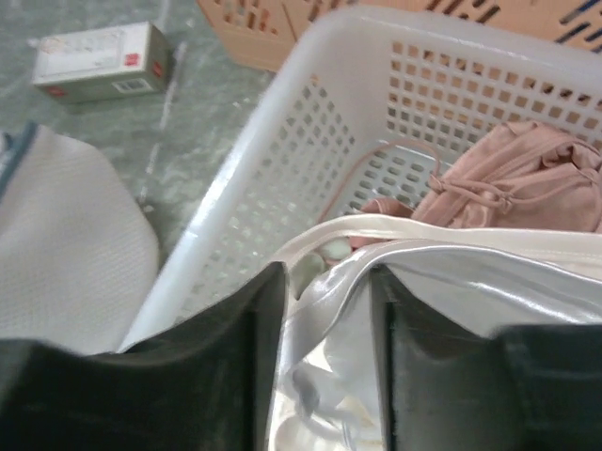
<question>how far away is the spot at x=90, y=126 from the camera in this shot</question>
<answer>The spot at x=90, y=126 sits about 41 cm away.</answer>
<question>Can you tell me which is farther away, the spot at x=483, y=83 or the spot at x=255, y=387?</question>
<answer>The spot at x=483, y=83 is the more distant one.</answer>
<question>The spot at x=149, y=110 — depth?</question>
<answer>Depth: 40 cm.</answer>
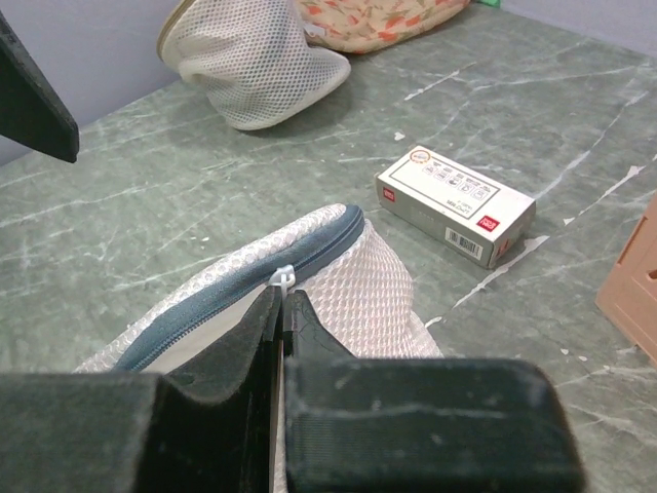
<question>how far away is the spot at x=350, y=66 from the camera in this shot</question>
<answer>The spot at x=350, y=66 sits about 51 cm away.</answer>
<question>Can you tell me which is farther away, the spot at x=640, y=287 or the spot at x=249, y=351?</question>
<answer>The spot at x=640, y=287 is the more distant one.</answer>
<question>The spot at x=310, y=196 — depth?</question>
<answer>Depth: 43 cm.</answer>
